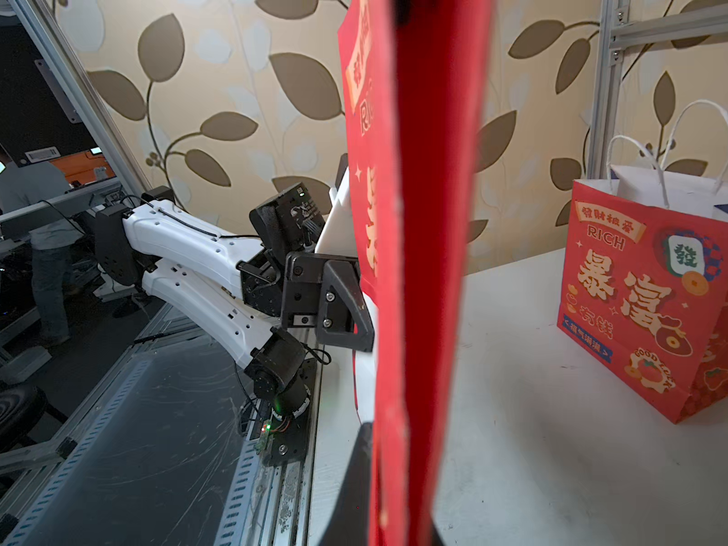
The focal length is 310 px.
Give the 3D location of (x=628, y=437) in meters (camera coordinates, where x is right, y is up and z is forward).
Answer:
(0.345, -0.200, 0.381)

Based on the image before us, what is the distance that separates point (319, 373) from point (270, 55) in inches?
23.44

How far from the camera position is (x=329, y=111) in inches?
25.50

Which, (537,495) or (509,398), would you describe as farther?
(509,398)

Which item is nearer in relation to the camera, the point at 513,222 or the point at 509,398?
the point at 509,398

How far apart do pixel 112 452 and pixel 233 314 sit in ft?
1.35

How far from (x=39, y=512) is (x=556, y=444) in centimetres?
84.6

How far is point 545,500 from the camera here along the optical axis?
0.36 meters

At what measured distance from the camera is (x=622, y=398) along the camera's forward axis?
422 millimetres

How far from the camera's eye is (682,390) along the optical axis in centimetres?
35.7

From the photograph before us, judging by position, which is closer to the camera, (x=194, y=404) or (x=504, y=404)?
(x=504, y=404)

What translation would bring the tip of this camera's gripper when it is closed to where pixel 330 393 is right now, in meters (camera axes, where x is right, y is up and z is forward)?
(-0.067, -0.163, 0.490)

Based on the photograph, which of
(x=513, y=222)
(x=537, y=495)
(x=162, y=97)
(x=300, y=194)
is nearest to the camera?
(x=300, y=194)

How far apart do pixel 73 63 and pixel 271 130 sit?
0.36 m

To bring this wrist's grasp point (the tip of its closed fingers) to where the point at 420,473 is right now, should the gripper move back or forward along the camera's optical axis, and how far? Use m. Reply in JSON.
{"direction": "back", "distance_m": 0.025}

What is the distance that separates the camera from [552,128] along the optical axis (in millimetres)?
665

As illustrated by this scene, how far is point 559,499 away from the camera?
354 millimetres

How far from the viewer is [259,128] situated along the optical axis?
0.66m

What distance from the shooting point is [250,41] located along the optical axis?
59.0 cm

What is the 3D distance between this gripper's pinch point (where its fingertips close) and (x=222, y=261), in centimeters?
33.2

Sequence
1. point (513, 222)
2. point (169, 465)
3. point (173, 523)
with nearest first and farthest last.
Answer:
point (173, 523) → point (169, 465) → point (513, 222)

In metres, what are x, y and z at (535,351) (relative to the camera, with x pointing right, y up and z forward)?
(0.304, -0.128, 0.524)

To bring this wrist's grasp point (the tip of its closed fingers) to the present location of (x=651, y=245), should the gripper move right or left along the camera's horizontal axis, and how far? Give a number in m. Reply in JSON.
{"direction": "right", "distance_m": 0.334}

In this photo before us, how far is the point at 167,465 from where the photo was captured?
22.17 inches

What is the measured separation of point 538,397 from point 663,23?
618mm

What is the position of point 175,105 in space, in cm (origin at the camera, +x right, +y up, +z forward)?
(-38.2, 32.1, 64.3)

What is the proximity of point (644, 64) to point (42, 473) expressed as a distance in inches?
53.45
